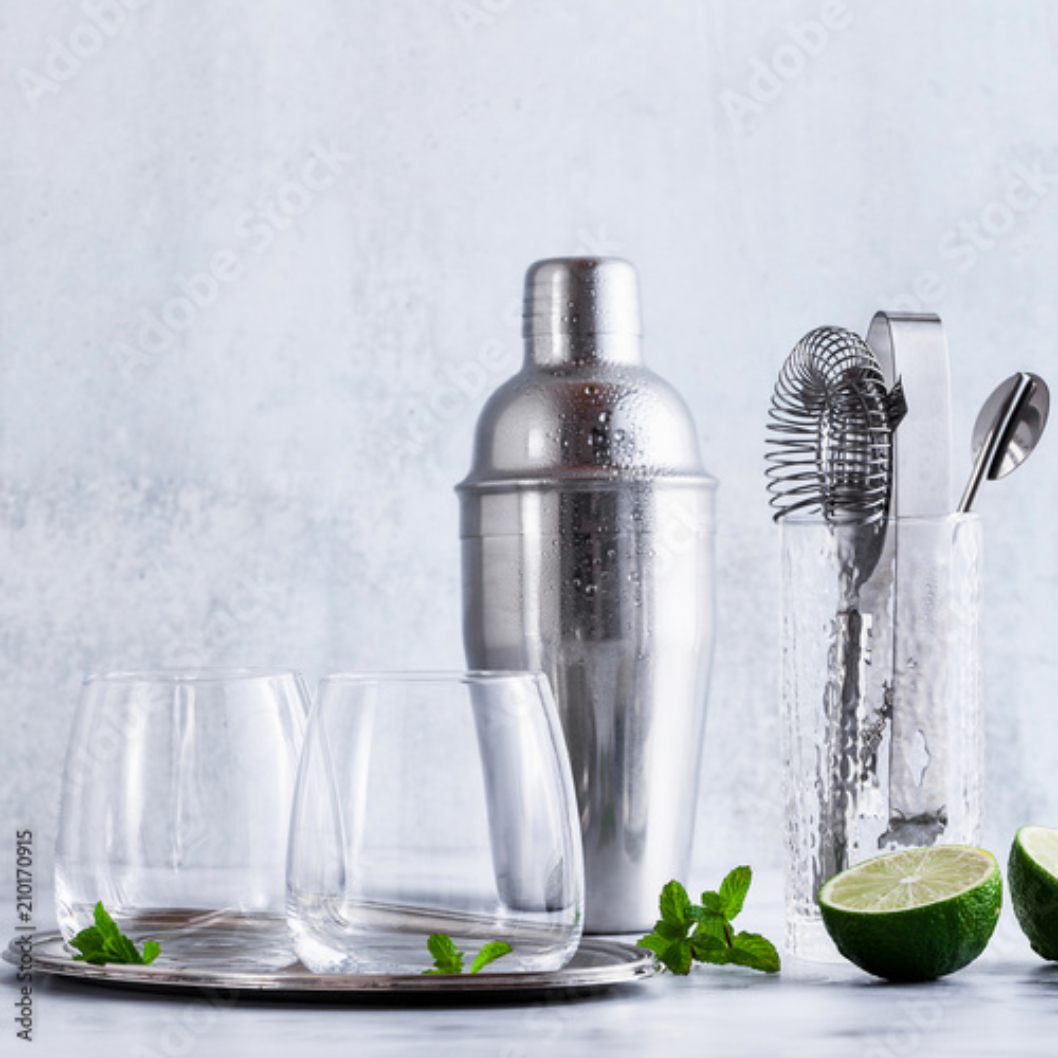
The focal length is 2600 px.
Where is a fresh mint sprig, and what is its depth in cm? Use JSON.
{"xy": [707, 929], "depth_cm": 82.8}
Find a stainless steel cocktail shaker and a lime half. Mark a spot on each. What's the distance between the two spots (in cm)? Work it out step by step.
Stainless steel cocktail shaker: at (597, 576), depth ≈ 90.3 cm
Lime half: at (915, 910), depth ≈ 79.2 cm
Offset in the image plane ≈ 13.7 cm
Depth offset = 90.3 - 79.2 = 11.1 cm
Total distance = √(offset in the image plane² + depth offset²) = √(13.7² + 11.1²) = 17.6 cm
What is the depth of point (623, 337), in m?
0.935
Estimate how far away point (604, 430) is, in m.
0.909
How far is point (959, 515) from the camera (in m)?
0.866
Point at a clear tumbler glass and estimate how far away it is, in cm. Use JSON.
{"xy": [877, 701], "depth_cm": 86.2}
